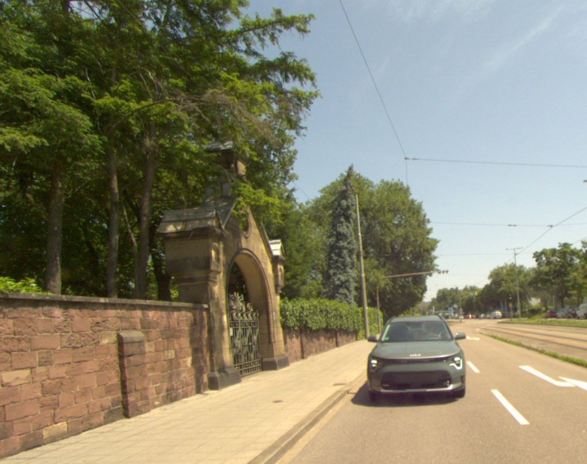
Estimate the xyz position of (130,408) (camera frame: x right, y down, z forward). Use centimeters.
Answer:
(-253, 287, 798)

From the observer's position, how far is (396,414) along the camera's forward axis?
23.8 feet

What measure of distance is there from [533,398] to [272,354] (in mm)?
8658

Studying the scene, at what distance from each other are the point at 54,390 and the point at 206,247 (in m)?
4.71

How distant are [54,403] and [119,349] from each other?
133cm

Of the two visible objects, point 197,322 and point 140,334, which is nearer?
point 140,334

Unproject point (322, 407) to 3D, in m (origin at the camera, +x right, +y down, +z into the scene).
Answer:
(0.51, 3.14, 8.02)

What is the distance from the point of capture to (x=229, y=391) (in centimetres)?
1092

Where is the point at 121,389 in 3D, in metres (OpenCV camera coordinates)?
(-2.62, 2.54, 7.92)

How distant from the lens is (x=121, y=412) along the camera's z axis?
786 cm

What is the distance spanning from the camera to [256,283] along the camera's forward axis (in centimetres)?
1469

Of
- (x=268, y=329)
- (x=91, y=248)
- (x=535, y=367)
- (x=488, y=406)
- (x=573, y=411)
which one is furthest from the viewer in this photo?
(x=91, y=248)

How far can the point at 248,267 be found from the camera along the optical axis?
46.9 feet

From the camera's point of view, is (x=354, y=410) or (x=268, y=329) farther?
(x=268, y=329)

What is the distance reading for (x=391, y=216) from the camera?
46951 millimetres

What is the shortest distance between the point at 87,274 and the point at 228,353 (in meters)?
14.7

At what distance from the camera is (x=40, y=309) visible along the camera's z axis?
273 inches

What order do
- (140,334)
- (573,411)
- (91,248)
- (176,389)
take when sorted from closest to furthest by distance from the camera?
(573,411)
(140,334)
(176,389)
(91,248)

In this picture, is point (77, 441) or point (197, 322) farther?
point (197, 322)

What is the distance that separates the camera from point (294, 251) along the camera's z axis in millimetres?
16493

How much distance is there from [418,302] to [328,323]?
30.0 meters

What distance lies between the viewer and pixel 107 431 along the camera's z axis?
7561mm

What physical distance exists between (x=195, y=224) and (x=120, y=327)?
11.5 ft
